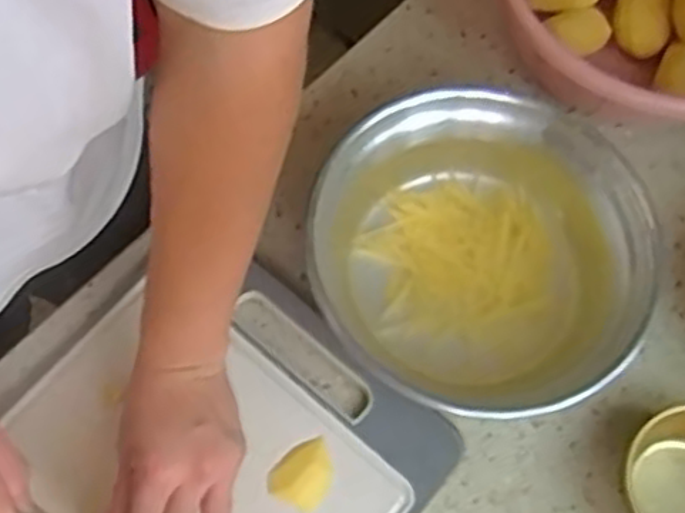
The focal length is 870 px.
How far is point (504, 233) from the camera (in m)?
0.602
